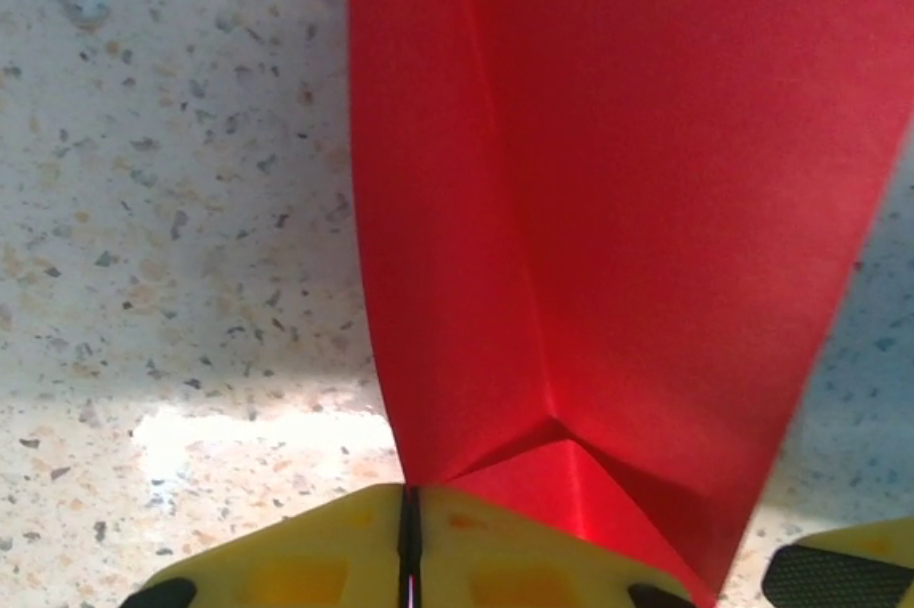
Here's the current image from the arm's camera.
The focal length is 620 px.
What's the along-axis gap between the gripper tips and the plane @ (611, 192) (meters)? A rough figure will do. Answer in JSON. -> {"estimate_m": 0.03}
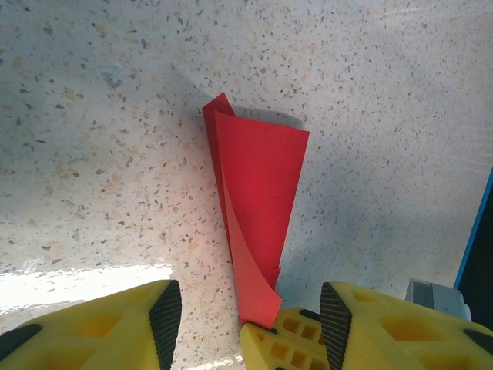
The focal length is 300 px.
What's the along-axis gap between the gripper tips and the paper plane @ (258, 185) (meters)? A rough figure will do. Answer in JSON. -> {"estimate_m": 0.10}
